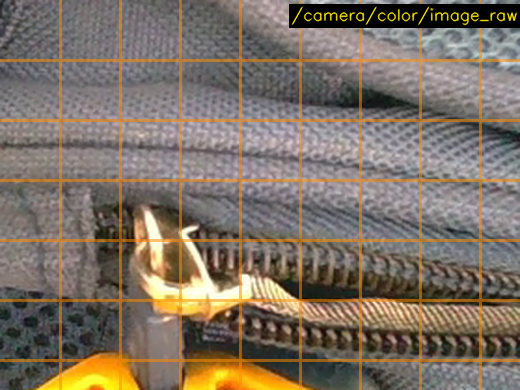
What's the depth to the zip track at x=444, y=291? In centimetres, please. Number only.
9.1
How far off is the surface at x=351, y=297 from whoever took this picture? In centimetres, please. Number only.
8.9
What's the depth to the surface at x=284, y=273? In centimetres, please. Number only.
8.5
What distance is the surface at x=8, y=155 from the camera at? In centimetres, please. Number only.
8.4
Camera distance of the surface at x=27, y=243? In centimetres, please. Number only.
8.9
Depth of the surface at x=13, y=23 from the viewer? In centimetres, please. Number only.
9.0
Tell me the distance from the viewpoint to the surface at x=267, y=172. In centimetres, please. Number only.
8.3
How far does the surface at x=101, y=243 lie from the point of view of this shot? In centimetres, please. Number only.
8.8
